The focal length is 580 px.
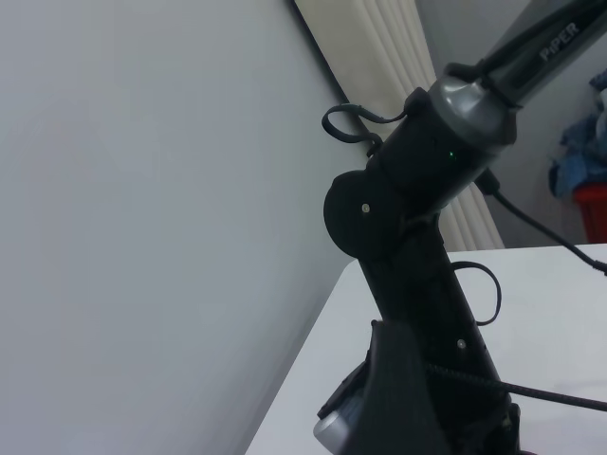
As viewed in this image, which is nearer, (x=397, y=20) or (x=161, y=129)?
(x=161, y=129)

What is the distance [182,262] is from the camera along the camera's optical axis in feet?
2.340

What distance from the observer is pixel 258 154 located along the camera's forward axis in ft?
2.748

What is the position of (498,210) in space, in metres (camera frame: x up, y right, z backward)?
(0.057, 0.440, -1.364)

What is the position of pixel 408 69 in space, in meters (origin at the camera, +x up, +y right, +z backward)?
(0.281, 0.167, -0.989)

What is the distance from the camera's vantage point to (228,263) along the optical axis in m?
0.781

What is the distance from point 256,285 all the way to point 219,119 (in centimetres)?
23.6

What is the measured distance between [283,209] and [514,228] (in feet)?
2.371

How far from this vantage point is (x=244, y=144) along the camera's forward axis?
32.00 inches

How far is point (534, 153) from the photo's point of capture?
123.4 cm

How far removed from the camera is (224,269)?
2.537 feet

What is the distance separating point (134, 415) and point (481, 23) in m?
0.906

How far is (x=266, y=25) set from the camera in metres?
0.862

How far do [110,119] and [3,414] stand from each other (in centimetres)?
31.3

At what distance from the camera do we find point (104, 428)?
620 mm

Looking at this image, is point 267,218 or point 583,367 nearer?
point 583,367

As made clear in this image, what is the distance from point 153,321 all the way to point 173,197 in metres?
0.150

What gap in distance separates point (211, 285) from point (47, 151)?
26.6 centimetres

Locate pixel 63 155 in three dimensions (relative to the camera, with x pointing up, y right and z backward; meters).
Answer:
(0.080, -0.247, -0.588)

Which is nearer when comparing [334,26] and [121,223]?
[121,223]

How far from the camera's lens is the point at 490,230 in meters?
1.238
